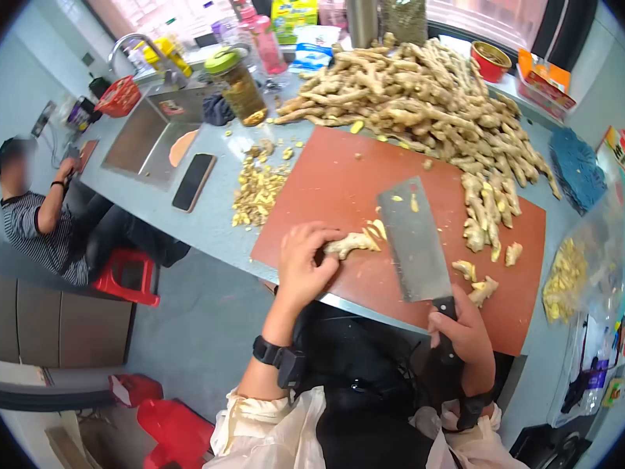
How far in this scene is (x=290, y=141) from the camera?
1.603ft

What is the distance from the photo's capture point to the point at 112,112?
2.201 feet

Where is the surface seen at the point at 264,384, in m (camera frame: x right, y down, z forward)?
(-0.075, 0.234, 0.317)

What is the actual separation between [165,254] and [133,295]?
0.370m

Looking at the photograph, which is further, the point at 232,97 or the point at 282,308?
the point at 232,97

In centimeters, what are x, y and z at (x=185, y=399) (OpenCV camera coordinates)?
(-83.9, 109.5, 113.7)

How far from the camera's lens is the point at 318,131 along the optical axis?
46.6 centimetres

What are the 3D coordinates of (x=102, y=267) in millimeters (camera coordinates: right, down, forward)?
(-1169, 191, 935)

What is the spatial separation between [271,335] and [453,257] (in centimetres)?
31.2

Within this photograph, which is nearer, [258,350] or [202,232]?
[258,350]

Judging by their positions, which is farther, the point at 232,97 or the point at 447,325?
the point at 232,97

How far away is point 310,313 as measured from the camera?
19.35 inches

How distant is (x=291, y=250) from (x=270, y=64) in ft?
1.767

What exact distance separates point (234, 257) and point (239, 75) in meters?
0.362

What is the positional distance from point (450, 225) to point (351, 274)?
190 mm

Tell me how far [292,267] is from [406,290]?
0.178m

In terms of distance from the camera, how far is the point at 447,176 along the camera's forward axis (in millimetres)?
380

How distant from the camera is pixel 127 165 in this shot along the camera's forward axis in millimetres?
1173

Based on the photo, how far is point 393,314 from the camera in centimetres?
34.9

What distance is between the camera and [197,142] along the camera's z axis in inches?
21.55

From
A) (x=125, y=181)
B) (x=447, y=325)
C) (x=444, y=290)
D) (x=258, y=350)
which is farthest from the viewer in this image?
(x=125, y=181)

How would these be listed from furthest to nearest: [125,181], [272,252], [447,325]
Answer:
[125,181] → [272,252] → [447,325]

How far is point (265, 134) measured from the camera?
0.514 metres
